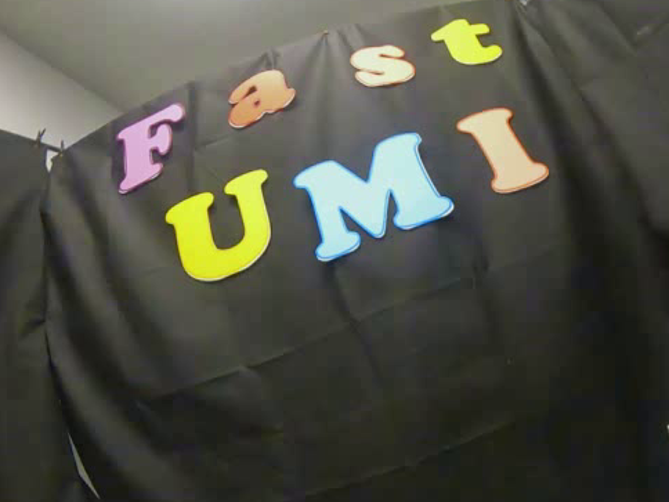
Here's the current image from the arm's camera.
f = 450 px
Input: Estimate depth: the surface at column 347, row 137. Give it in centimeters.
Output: It's roughly 130.2 centimeters from the lens.
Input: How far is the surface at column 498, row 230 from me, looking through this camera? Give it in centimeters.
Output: Somewhere near 112.6 centimeters.
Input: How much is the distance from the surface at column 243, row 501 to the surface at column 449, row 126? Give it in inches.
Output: They're about 51.8 inches apart.
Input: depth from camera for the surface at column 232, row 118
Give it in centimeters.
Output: About 142.5 centimeters from the camera.
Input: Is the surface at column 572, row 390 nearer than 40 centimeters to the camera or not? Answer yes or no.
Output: no
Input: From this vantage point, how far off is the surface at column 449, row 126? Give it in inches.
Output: I'd say 49.6 inches.
